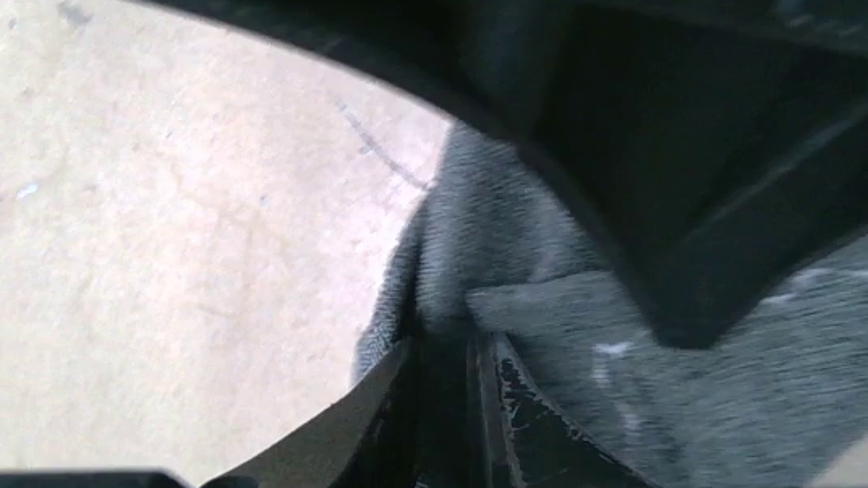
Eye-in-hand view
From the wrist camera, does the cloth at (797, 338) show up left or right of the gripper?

Right

